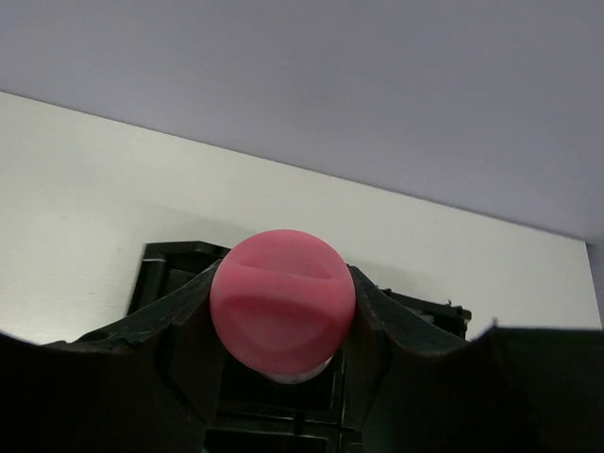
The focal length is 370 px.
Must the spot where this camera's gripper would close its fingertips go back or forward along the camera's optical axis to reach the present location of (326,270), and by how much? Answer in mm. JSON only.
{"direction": "back", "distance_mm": 41}

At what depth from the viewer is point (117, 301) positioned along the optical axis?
32.4 centimetres

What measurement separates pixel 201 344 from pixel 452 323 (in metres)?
0.339

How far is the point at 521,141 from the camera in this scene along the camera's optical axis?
1.168 feet

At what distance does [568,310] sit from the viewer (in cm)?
56.1

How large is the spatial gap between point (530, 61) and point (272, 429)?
1.067ft

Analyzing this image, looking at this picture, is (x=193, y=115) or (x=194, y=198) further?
(x=194, y=198)

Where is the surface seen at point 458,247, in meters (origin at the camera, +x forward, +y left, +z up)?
(0.506, -0.214, -0.024)

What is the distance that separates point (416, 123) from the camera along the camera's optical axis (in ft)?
1.118

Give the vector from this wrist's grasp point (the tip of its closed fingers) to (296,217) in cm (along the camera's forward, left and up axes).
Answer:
(27.1, 0.0, 3.1)

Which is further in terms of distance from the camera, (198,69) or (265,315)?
(198,69)

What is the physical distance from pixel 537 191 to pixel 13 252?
556 millimetres

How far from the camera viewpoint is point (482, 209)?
52.7 cm

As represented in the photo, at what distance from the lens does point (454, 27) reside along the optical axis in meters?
0.239

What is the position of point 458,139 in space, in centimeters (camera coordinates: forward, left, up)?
(36.1, -15.3, 8.9)

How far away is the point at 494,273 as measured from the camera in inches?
20.53

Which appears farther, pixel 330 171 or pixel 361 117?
pixel 330 171

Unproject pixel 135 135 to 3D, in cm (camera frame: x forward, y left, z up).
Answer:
(37.2, 16.8, 9.5)

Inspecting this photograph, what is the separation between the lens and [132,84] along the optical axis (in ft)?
1.030

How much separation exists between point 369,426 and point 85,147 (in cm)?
36.7

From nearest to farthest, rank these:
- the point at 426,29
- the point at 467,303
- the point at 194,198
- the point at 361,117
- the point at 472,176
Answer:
1. the point at 426,29
2. the point at 361,117
3. the point at 194,198
4. the point at 472,176
5. the point at 467,303

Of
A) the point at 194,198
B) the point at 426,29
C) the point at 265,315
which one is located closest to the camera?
the point at 265,315

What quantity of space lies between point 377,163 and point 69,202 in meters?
0.312

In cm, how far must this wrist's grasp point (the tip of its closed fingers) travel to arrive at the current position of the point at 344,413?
20.1

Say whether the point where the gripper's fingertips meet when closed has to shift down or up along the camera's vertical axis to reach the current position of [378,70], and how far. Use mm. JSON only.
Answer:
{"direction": "up", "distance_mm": 138}

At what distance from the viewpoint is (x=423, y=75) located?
0.281m

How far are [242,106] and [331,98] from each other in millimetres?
82
